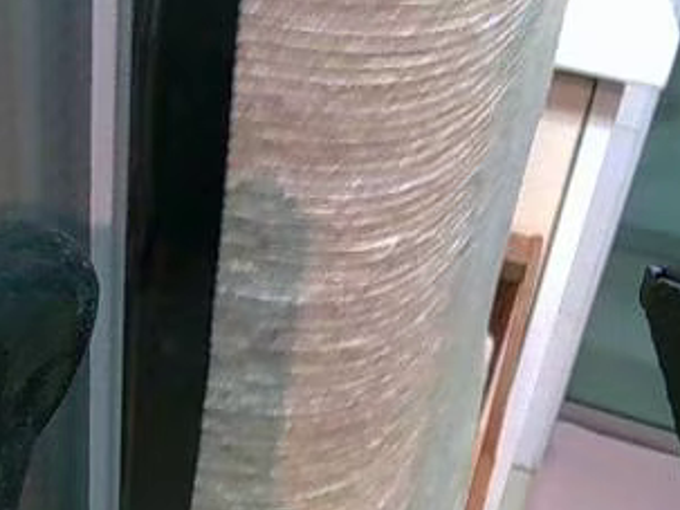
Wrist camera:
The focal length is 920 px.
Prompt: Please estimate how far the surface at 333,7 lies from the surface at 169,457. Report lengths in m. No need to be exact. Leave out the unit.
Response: 0.06

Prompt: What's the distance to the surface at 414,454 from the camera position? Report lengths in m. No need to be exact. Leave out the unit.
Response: 0.14

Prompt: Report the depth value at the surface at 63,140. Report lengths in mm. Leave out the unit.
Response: 95

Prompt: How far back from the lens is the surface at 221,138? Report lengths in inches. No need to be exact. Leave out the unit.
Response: 4

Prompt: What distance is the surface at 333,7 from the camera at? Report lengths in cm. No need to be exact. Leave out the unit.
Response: 9

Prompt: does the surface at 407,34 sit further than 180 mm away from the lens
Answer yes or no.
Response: No

